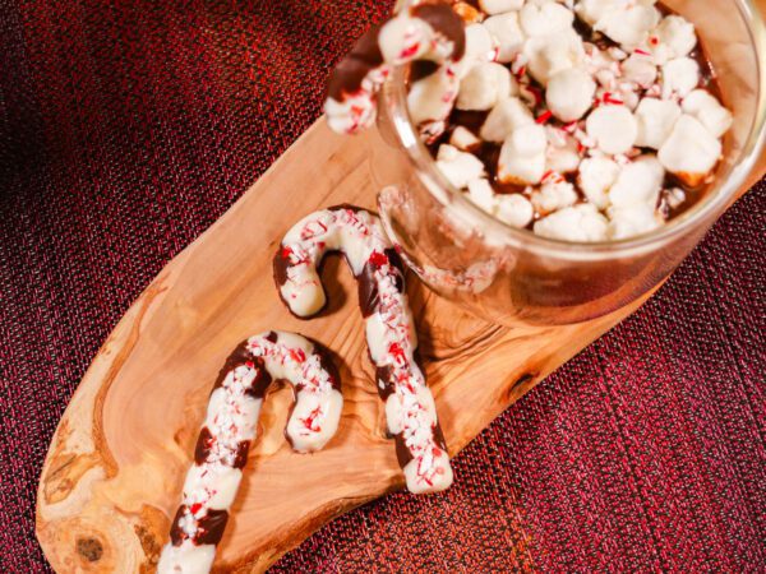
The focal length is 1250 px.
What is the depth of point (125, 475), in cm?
33.0
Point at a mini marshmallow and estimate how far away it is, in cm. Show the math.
Location: (573, 225)
Endpoints: (534, 227), (608, 223)
Span in the image = √((608 - 534)² + (227 - 223)²) = 74 px
Real span ≈ 1.6 cm
Depth = focal length · real span / span in the image = 1250 · 1.6 / 74 = 27.0 cm
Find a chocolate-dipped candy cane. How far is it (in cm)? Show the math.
Location: (379, 328)
Endpoints: (318, 213), (446, 486)
Span in the image = √((446 - 318)² + (486 - 213)²) = 302 px
Real span ≈ 7.8 cm
Depth = focal length · real span / span in the image = 1250 · 7.8 / 302 = 32.3 cm
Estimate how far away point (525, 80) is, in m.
0.29
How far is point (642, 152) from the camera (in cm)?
28.8
